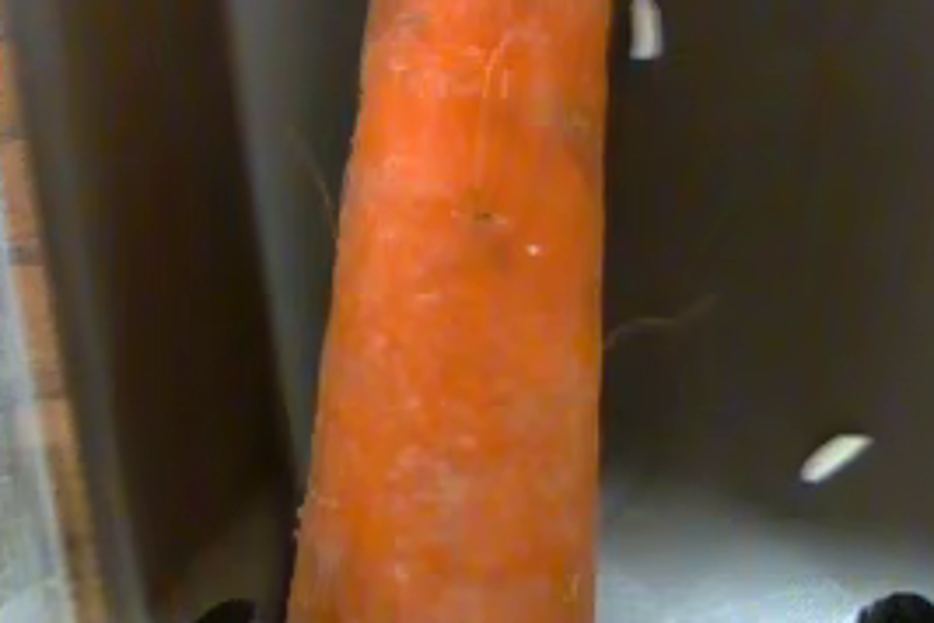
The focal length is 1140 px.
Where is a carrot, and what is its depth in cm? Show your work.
Position in the image: (442, 582)
Edges: (341, 244), (599, 262)
Span in pixels = √((599 − 341)² + (262 − 244)²) = 259 px
True span ≈ 2.1 cm
Depth = focal length × true span / span in pixels = 1140 × 2.1 / 259 = 9.2 cm
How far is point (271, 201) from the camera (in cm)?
11.2
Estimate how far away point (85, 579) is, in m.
0.118
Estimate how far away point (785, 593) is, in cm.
11.1
